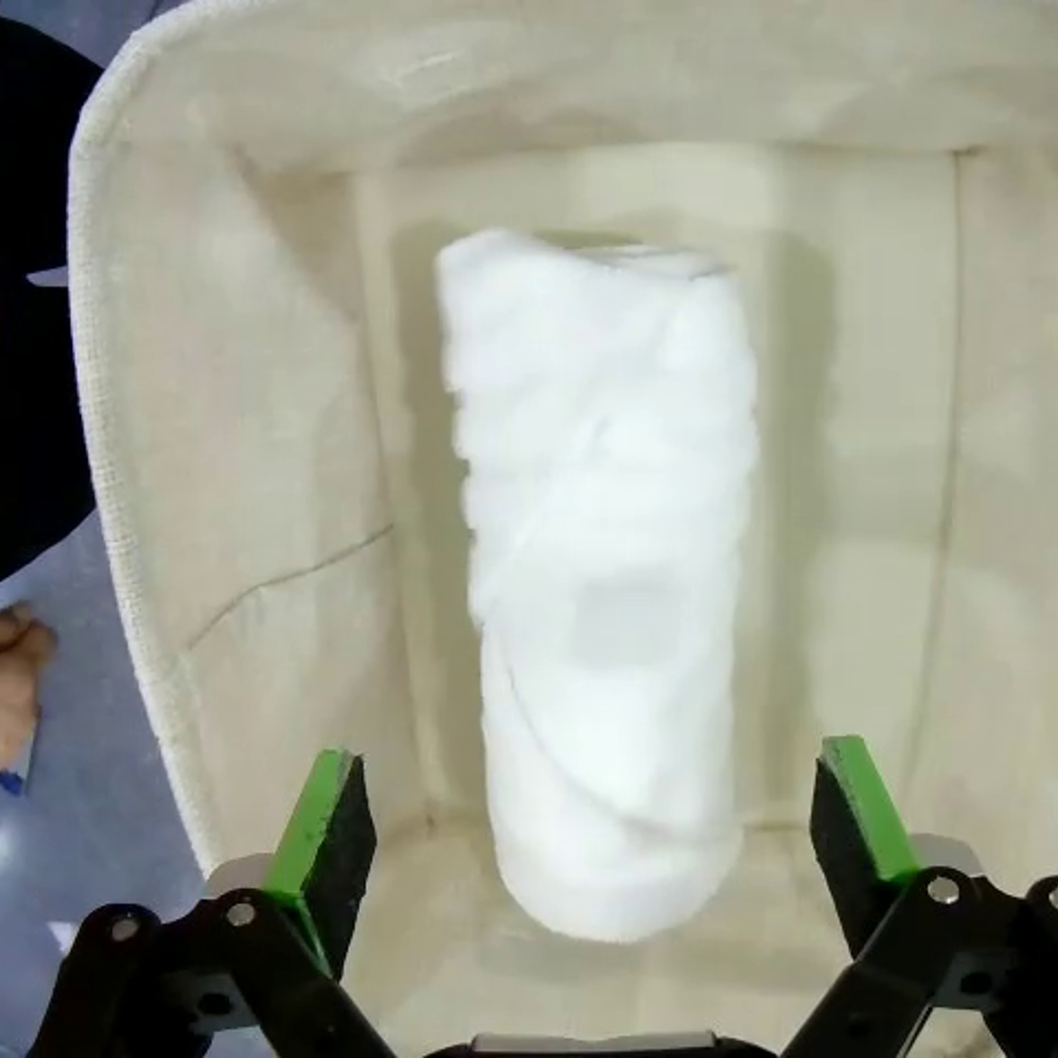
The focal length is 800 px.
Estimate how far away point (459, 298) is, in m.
0.192
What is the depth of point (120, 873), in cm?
158.9
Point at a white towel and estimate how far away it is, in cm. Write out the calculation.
Pixel: (600, 576)
Endpoints: (467, 594), (742, 573)
Size in pixels = sqrt((742 - 467)^2 + (594 - 573)^2) = 276 px
True size ≈ 7.7 cm
Depth = focal length * true size / size in pixels = 800 * 7.7 / 276 = 22.3 cm
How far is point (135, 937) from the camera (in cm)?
8.4
